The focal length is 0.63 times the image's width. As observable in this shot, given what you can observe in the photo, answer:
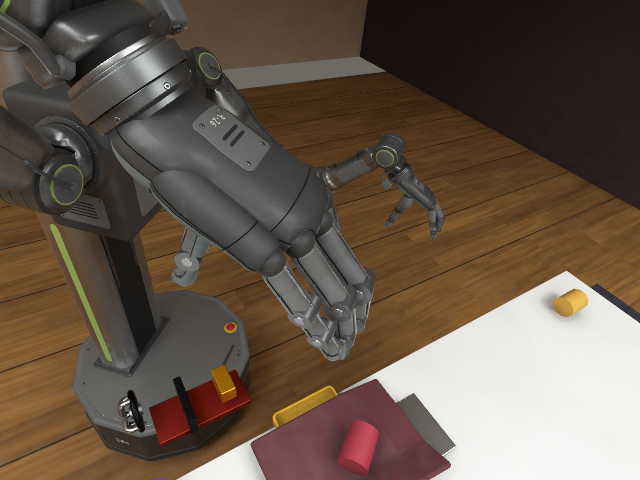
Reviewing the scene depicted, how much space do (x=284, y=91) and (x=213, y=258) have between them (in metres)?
2.453

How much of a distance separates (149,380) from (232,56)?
12.590ft

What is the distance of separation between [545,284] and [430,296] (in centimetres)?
95.6

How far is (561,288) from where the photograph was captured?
1.184 metres

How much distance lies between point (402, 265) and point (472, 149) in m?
1.710

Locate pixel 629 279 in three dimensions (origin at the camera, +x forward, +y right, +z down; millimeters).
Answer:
(2380, 1801, 230)

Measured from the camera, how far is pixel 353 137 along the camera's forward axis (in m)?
3.436

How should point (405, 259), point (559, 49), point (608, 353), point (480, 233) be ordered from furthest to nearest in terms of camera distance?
point (559, 49)
point (480, 233)
point (405, 259)
point (608, 353)

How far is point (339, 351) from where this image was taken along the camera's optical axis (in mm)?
267

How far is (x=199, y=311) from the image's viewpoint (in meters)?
1.597

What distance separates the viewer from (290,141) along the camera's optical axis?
10.756 ft

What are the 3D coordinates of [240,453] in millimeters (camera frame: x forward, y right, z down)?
(762, -148, 398)

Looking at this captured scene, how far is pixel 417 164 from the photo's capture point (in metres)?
3.186

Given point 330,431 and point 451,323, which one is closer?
point 330,431

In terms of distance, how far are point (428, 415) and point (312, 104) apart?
346.7 centimetres

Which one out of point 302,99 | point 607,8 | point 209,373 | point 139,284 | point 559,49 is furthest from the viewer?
point 302,99

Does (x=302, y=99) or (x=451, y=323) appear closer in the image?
(x=451, y=323)

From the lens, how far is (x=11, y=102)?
0.693 meters

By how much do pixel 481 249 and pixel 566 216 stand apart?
0.843 meters

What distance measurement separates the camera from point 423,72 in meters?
4.348

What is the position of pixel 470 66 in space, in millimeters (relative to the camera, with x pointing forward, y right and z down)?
(3843, 1414, -1630)

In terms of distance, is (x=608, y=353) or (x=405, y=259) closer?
(x=608, y=353)

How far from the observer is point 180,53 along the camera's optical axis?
0.704 feet
